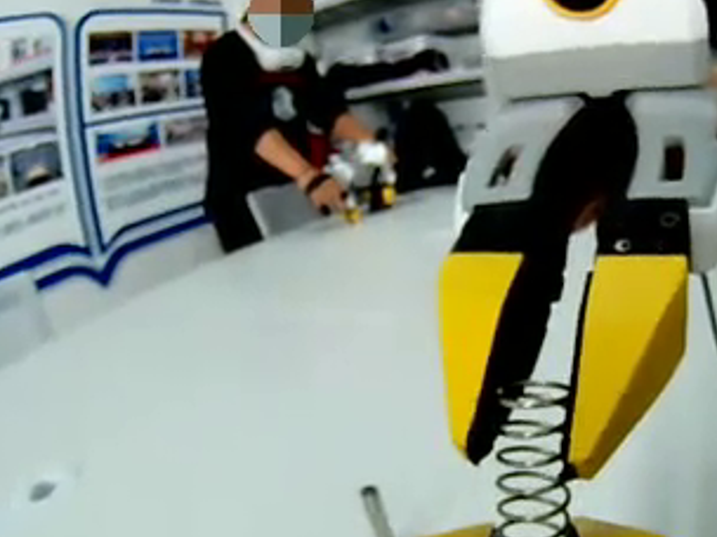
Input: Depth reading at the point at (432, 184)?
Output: 2.29 m.
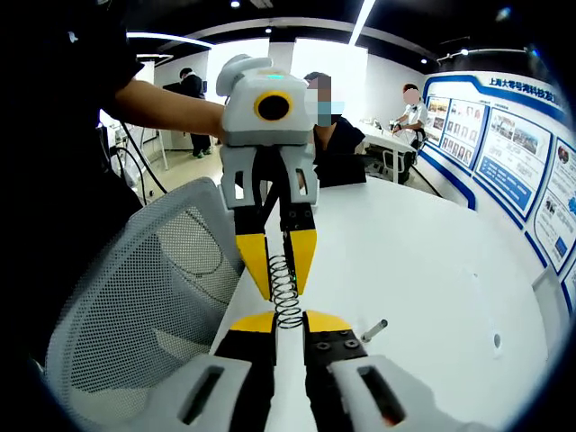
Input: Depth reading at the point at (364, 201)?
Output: 0.55 m.
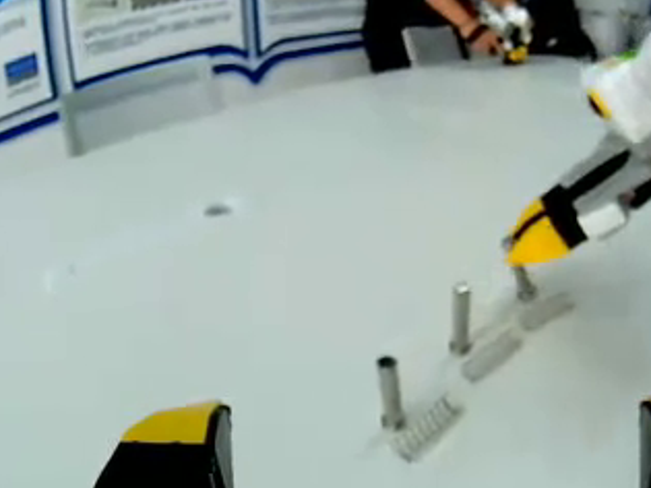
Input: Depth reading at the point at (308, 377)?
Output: 0.31 m.
